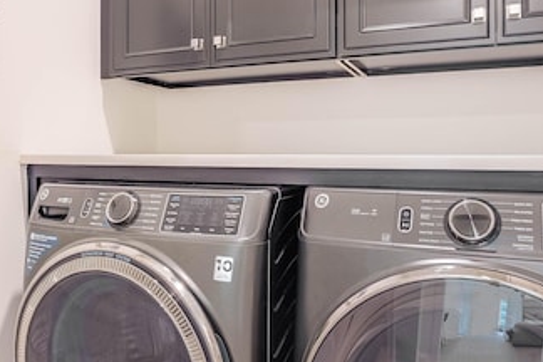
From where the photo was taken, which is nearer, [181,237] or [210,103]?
[181,237]

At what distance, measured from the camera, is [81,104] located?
174cm

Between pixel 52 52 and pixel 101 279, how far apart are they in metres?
0.83

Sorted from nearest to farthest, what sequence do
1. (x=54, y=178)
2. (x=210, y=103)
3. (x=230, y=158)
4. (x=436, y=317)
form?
1. (x=436, y=317)
2. (x=230, y=158)
3. (x=54, y=178)
4. (x=210, y=103)

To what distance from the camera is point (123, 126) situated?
197 cm

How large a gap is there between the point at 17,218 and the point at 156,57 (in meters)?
0.71

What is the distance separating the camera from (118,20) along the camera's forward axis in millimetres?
1752

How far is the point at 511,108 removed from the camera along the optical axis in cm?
171

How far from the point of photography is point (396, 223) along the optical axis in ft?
3.32

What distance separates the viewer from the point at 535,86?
1687 mm

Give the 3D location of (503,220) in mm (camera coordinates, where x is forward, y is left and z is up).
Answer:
(955, -420, -70)

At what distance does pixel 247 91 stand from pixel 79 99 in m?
0.66

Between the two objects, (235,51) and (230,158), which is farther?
(235,51)

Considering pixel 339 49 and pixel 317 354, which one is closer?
pixel 317 354

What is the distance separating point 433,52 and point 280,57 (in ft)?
1.48

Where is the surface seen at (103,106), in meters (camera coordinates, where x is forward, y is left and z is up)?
(1.85, 0.65, 0.29)

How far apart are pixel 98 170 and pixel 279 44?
26.8 inches

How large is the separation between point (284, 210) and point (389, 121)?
2.82ft

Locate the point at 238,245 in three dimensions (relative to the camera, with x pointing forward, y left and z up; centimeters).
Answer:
(106, 7, -13)

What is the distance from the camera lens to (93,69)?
5.86ft

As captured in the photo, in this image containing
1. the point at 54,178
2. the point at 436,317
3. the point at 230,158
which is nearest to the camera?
the point at 436,317

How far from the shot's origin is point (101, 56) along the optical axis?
1.81m

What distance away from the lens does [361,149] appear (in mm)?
1885
